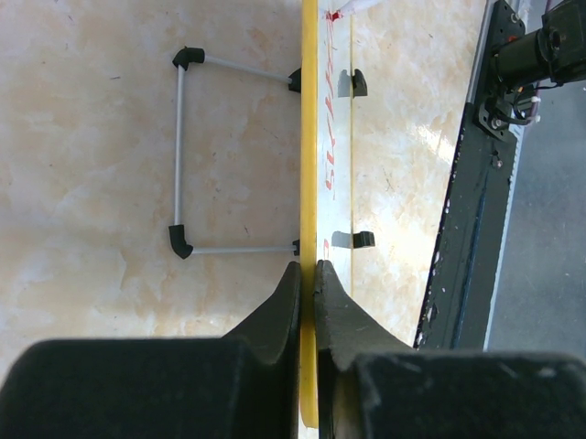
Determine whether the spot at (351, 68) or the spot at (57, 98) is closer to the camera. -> Looks like the spot at (57, 98).
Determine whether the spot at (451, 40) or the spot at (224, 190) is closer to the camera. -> Looks like the spot at (224, 190).
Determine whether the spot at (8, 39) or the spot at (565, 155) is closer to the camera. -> Looks like the spot at (8, 39).
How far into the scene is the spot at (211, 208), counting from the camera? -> I'd say 311 millimetres.
